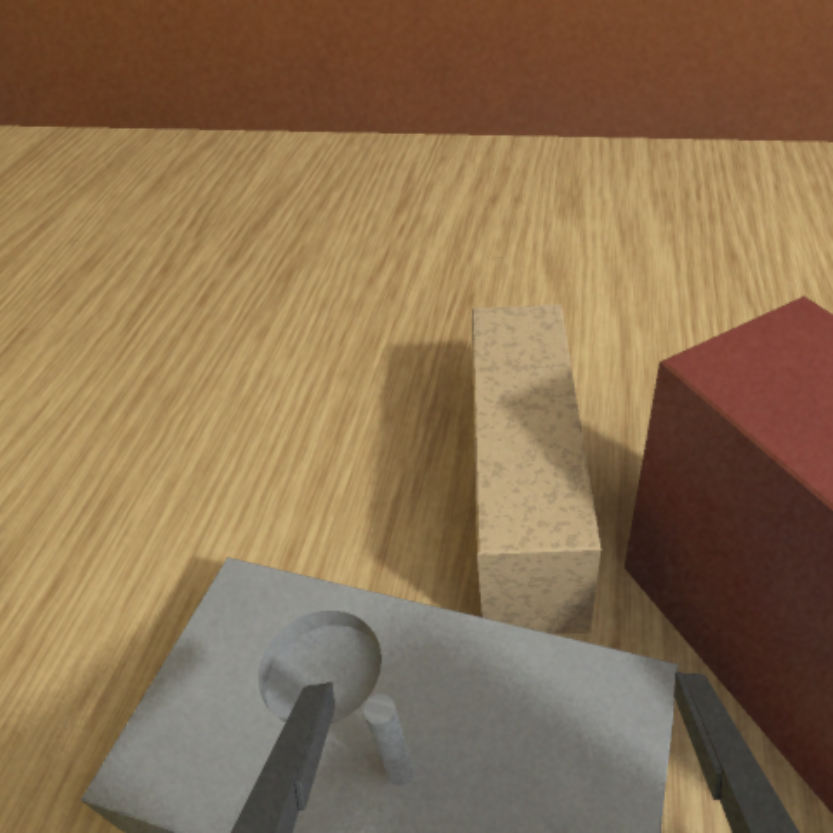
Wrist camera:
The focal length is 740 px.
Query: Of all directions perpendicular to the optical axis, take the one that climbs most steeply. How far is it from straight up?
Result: approximately 45°
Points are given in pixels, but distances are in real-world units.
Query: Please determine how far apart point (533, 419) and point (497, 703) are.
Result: approximately 3.6 in
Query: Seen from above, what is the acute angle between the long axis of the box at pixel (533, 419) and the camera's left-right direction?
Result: approximately 88°
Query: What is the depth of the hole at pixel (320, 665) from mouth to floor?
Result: approximately 0.4 in
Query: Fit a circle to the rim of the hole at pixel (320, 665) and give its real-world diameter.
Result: approximately 1.4 in
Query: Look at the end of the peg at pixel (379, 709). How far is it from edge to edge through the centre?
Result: approximately 0.3 in
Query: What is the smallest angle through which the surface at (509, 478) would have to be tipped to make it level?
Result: approximately 0°
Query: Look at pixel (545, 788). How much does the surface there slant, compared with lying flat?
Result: approximately 0°
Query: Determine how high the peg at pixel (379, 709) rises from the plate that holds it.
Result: approximately 1.6 in
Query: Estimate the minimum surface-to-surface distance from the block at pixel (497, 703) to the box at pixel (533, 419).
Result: approximately 0.3 in
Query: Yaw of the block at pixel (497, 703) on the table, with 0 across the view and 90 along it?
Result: approximately 19°
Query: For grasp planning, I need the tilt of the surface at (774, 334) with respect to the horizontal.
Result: approximately 0°
